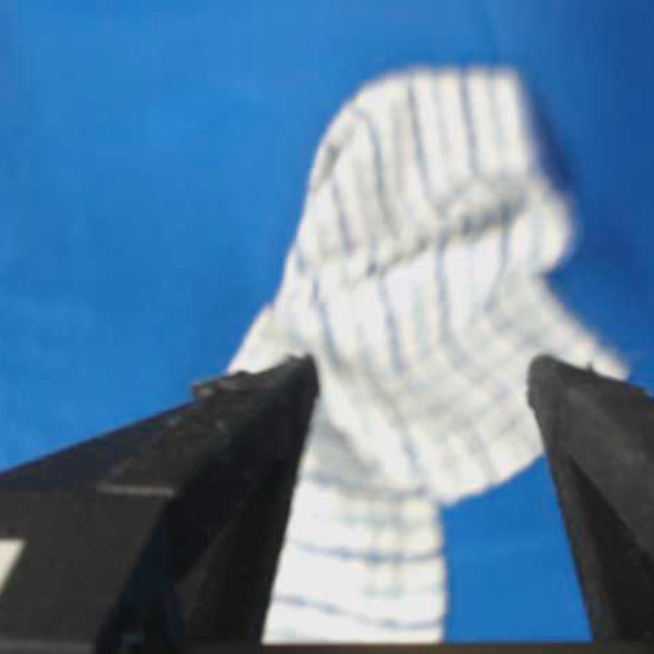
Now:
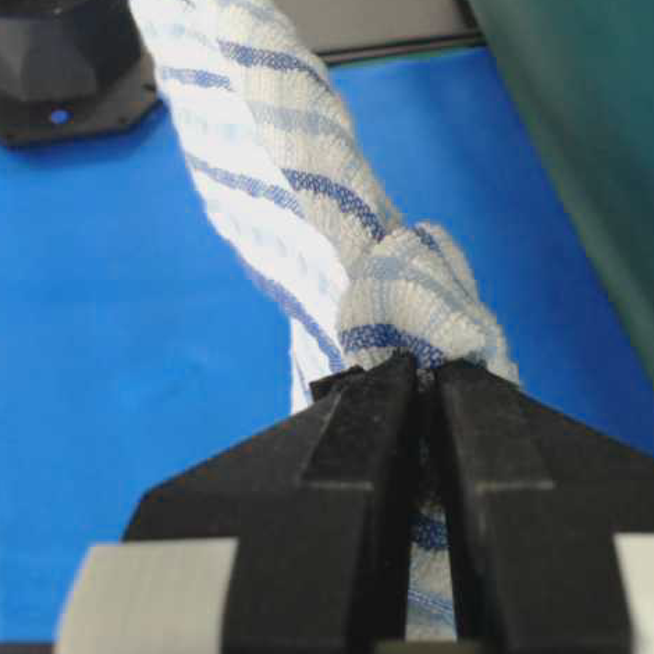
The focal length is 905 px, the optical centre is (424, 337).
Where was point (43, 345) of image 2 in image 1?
[58, 59]
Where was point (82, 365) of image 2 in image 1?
[105, 87]
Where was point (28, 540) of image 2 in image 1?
[30, 294]
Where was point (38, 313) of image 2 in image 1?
[53, 19]
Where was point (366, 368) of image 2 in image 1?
moved
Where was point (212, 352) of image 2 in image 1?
[267, 85]
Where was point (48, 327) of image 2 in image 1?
[65, 37]
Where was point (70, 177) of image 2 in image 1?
out of view
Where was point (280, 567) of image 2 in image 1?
on the gripper
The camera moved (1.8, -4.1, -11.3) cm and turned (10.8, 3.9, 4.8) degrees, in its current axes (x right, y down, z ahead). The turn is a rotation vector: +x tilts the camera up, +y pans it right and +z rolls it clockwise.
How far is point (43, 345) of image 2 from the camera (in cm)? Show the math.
Match in image 1: (58, 59)
Lens distortion: small
With the camera's turn undone = (58, 59) rotated by (-10.8, -3.9, -4.8) degrees = (-16, 265)
Parallax in y = 265 - 345 = -80 px
Pixels from centre = 265 - 337 = -72 px
Depth = (focal length · move down - pixels from centre · move ahead) / parallax = (905 · (-4.1) - (-72) · (-11.3)) / (-80) = (-3710.5 - 813.6) / (-80) = -4524.1 / (-80) = 56.6 cm
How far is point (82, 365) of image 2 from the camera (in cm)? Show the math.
Match in image 1: (105, 87)
Lens distortion: small
With the camera's turn undone = (105, 87) rotated by (-10.8, -3.9, -4.8) degrees = (32, 289)
Parallax in y = 289 - 365 = -76 px
Pixels from centre = 289 - 337 = -48 px
Depth = (focal length · move down - pixels from centre · move ahead) / parallax = (905 · (-4.1) - (-48) · (-11.3)) / (-76) = (-3710.5 - 542.4) / (-76) = -4252.9 / (-76) = 56.0 cm
